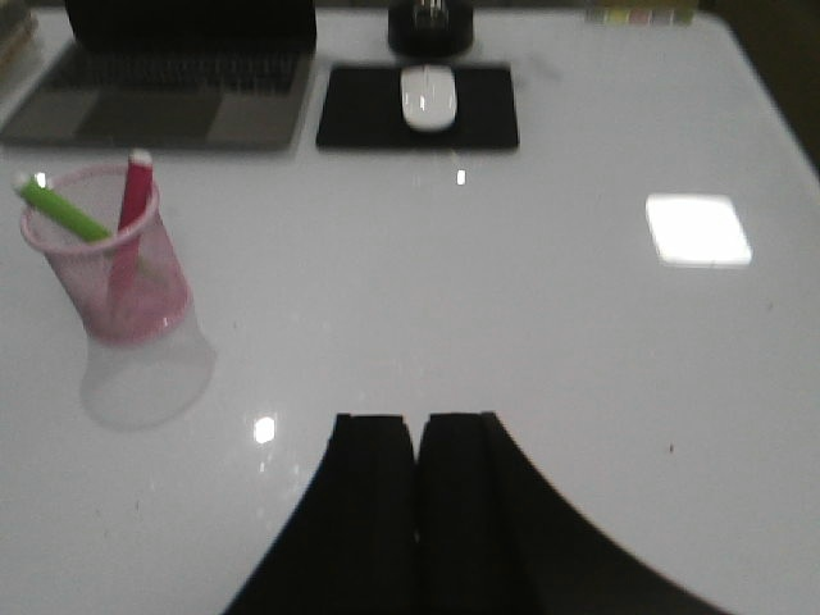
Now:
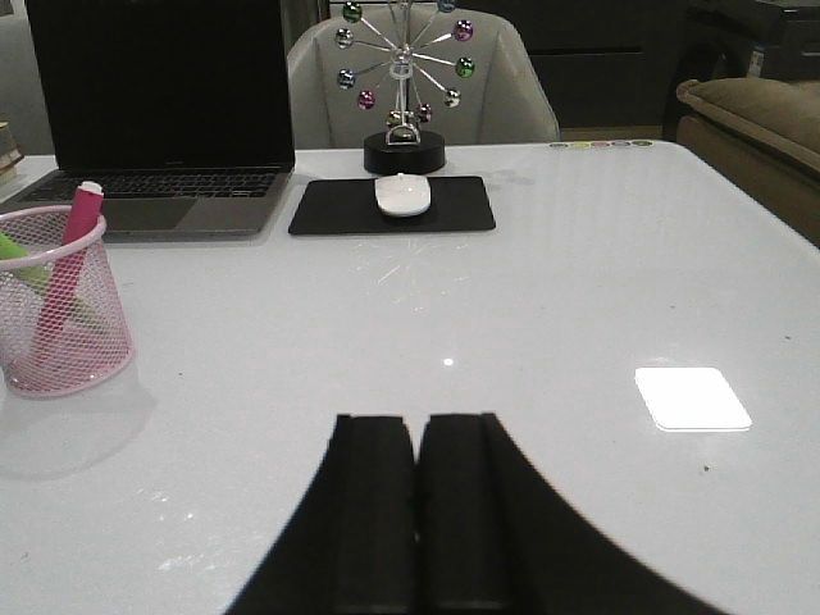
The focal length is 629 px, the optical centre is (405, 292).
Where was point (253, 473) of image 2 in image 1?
[306, 429]
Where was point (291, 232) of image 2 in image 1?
[319, 144]
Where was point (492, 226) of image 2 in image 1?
[516, 143]
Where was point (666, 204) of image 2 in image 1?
[695, 116]
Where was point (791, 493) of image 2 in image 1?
[740, 468]
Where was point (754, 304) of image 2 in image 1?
[754, 258]
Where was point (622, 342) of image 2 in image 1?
[624, 301]
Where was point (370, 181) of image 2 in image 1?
[396, 73]
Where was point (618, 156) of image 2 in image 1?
[656, 39]
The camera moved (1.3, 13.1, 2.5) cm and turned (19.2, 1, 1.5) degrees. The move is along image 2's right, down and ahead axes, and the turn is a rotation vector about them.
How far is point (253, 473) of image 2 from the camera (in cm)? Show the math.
Same point in image 1: (306, 429)
Lens distortion: small
Without the rotation = (306, 429) rotated by (-19.2, -1, -1.5) degrees = (286, 681)
Disparity in y = 681 - 473 = 208 px
Pixels from centre = 681 - 292 = 389 px
Depth = (focal length · move down - pixels from centre · move ahead) / disparity = (629 · 13.1 - 389 · 2.5) / 208 = (8239.9 - 972.5) / 208 = 7267.4 / 208 = 34.9 cm
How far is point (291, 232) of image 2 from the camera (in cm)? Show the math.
Same point in image 1: (319, 144)
Lens distortion: small
Without the rotation = (319, 144) rotated by (-19.2, -1, -1.5) degrees = (309, 360)
Disparity in y = 360 - 232 = 128 px
Pixels from centre = 360 - 292 = 68 px
Depth = (focal length · move down - pixels from centre · move ahead) / disparity = (629 · 13.1 - 68 · 2.5) / 128 = (8239.9 - 170) / 128 = 8069.9 / 128 = 63.0 cm
